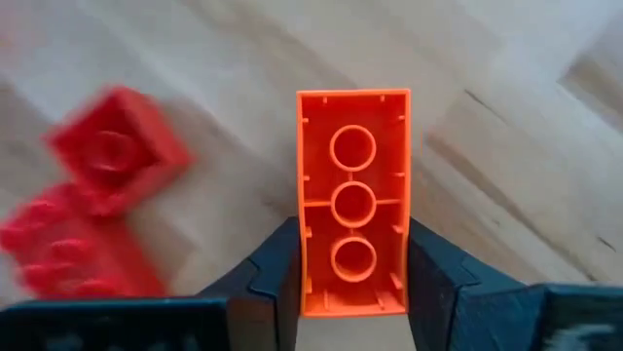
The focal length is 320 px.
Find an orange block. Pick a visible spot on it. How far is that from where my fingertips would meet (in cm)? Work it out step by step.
Where the fingertips would meet: pixel (348, 230), depth: about 10.9 cm
Orange block: pixel (352, 199), depth: about 9.4 cm
Ahead = object depth - fingertip depth = 9.4 - 10.9 = -1.5 cm
Right of the fingertips: about 0.0 cm
Down from the fingertips: about -1.2 cm
Distance = sqrt(ahead^2 + right^2 + down^2) = sqrt((-1.5)^2 + 0.0^2 + (-1.2)^2) = 1.9 cm
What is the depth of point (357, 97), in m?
0.089
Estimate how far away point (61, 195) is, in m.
0.111
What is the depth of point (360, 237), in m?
0.091
